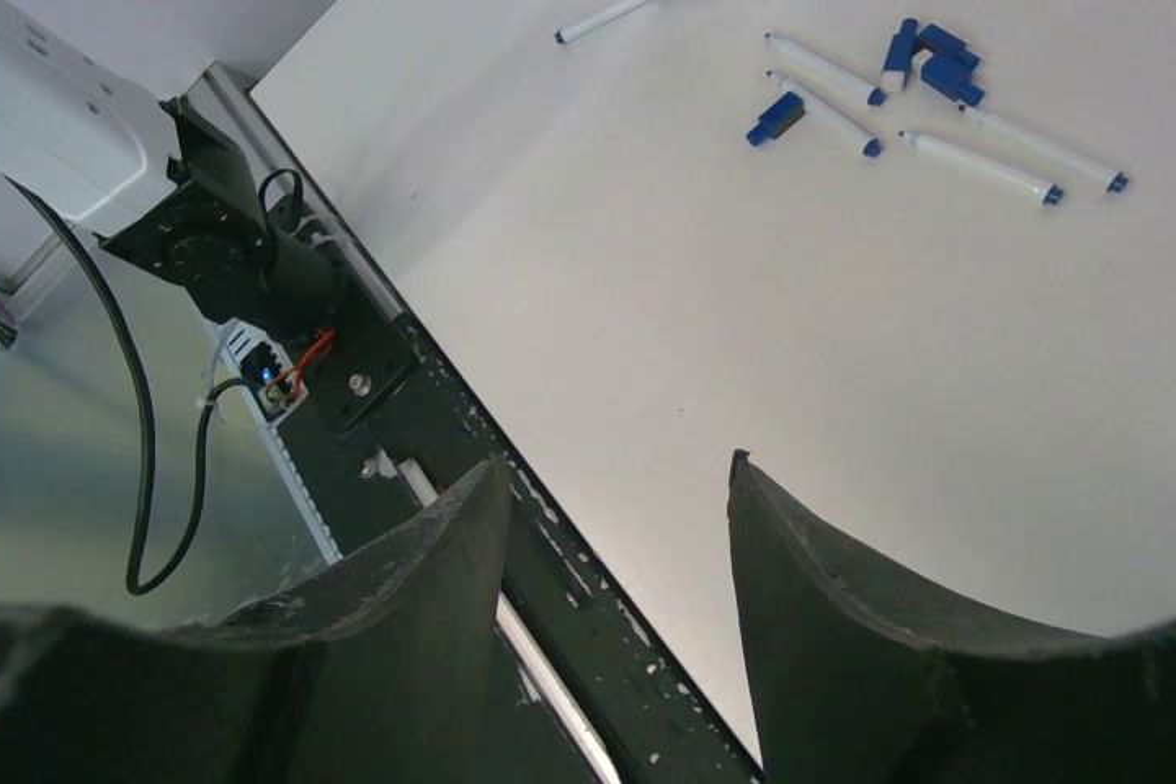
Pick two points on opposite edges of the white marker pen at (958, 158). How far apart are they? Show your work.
True span ≈ 8.3 cm
Opposite edges: (901, 136), (1060, 198)
Apparent span = √((1060 - 901)² + (198 - 136)²) = 171 px
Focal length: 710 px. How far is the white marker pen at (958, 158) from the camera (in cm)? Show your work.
Depth = focal length × true span / apparent span = 710 × 8.3 / 171 = 34.5 cm
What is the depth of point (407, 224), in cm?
48.2
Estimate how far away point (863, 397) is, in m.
0.34
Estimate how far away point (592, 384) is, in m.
0.40
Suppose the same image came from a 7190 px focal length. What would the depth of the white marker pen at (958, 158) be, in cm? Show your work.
Depth = focal length × true span / apparent span = 7190 × 8.3 / 171 = 349.0 cm
